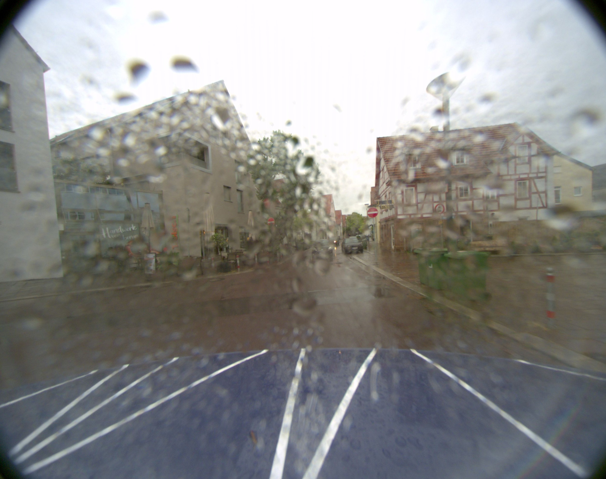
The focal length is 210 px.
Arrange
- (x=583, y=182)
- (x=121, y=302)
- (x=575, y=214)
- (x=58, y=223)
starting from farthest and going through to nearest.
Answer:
(x=575, y=214)
(x=583, y=182)
(x=58, y=223)
(x=121, y=302)

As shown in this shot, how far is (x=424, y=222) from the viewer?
1625 cm

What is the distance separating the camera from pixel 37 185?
11.0m

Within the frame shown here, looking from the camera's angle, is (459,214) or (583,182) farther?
(583,182)

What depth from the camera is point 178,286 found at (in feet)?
29.6

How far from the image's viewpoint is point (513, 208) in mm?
16507

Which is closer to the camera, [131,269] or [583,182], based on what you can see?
[131,269]

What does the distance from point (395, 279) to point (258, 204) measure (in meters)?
25.0

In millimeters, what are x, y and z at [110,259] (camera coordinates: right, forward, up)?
(-11540, 12710, -1061)

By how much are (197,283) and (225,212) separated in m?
11.6

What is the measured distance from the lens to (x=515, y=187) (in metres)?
16.4

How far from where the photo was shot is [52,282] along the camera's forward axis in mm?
10516

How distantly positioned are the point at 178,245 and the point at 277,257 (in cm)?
766

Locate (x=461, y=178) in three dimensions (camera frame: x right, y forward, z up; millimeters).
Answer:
(11674, 15804, 4705)

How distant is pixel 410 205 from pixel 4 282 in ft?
76.9

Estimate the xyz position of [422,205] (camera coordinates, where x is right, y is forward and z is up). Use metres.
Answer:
(9.03, 16.23, 2.81)

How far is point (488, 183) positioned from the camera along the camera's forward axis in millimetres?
16707

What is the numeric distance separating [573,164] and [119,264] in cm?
4349

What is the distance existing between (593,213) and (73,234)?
49.1m

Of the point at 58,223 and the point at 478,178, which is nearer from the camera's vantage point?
the point at 58,223

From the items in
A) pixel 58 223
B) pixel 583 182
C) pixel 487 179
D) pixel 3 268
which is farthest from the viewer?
pixel 583 182

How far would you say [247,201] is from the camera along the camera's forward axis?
22541 mm

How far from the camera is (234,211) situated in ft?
67.0
